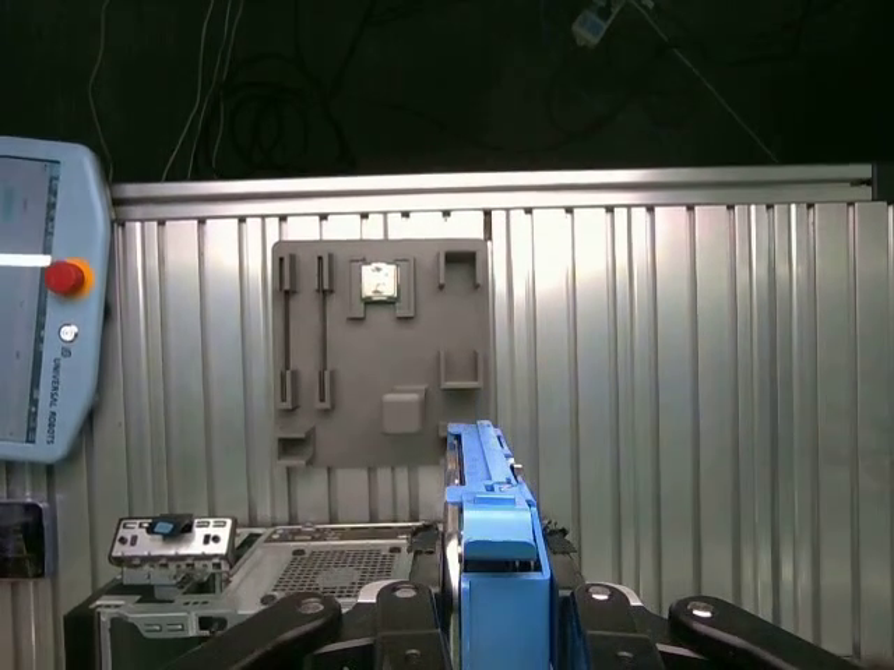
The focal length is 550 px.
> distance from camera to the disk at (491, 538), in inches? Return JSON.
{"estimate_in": 5.2}
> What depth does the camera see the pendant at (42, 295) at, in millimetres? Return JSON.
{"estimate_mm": 501}
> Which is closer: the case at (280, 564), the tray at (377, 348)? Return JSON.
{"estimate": "case"}
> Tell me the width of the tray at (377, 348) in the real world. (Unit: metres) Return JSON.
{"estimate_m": 0.203}
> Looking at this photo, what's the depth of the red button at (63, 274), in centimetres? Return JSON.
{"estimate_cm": 47.8}
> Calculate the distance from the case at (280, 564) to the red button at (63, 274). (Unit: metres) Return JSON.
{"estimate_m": 0.314}
